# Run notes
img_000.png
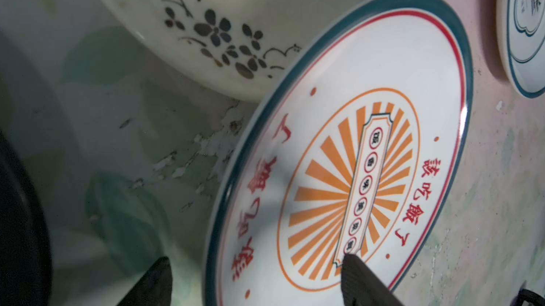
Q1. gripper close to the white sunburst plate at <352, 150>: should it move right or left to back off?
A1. Left.

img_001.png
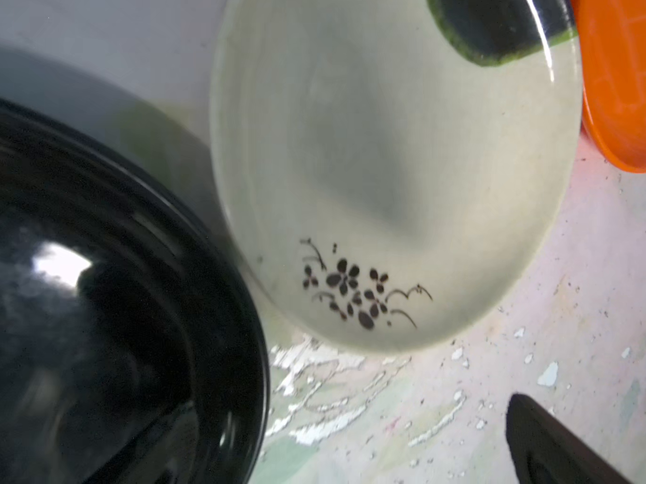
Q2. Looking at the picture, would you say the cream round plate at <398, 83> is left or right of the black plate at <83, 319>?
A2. Right.

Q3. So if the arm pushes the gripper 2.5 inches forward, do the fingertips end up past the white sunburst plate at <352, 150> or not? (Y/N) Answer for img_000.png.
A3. Y.

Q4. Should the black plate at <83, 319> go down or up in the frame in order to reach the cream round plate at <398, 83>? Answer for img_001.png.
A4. Up.

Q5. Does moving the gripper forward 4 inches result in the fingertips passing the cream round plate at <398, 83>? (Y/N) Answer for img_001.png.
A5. Y.

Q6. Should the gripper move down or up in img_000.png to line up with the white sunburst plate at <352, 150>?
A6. Up.

